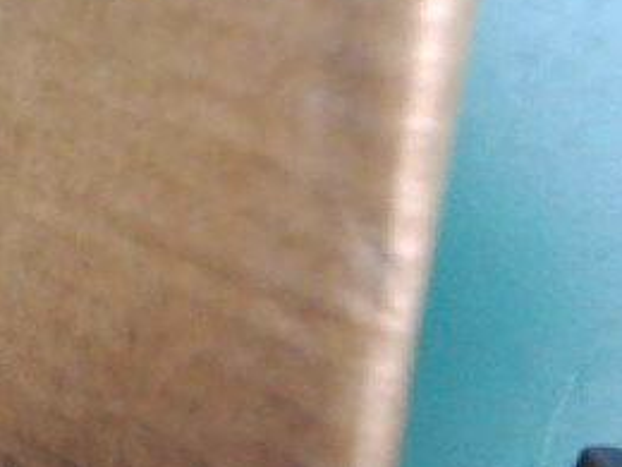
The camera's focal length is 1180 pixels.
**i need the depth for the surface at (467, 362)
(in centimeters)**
~19.6 centimeters

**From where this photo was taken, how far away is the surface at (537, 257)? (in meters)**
~0.193 meters

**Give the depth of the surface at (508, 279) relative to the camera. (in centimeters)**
~19.4 centimeters

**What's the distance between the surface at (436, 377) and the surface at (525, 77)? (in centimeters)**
~5.1 centimeters

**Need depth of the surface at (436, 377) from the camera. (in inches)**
~7.8 inches

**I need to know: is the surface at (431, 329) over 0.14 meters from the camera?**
Yes

